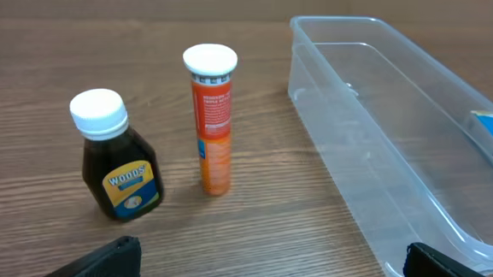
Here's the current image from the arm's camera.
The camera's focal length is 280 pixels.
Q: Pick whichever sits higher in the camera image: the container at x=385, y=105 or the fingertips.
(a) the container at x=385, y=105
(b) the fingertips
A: (a) the container at x=385, y=105
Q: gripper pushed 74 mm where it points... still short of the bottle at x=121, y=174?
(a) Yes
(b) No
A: (a) Yes
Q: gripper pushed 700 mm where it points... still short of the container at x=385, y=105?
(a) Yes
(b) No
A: (b) No
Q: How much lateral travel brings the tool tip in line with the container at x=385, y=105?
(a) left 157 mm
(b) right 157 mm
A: (b) right 157 mm
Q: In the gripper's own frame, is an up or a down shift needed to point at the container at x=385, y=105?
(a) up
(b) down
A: (b) down
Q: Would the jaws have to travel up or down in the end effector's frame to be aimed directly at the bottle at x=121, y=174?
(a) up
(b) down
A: (b) down
